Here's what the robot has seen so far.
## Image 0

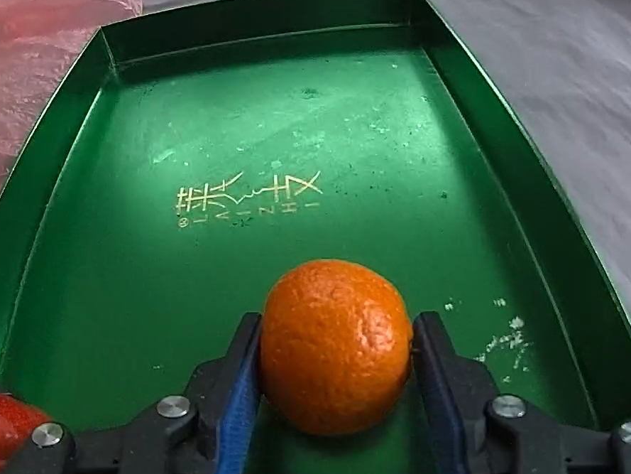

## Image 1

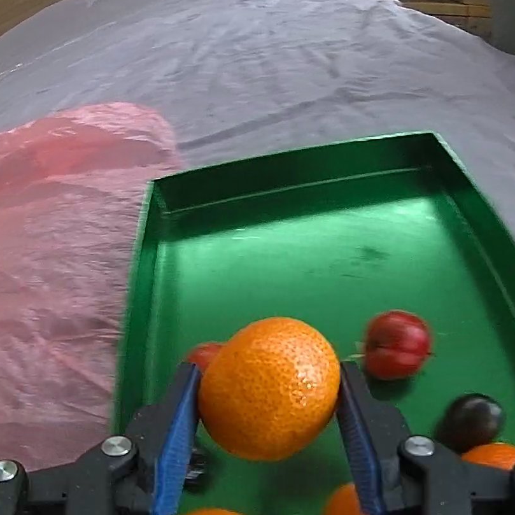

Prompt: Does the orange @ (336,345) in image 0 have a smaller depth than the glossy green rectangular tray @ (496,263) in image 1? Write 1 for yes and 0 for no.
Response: 1

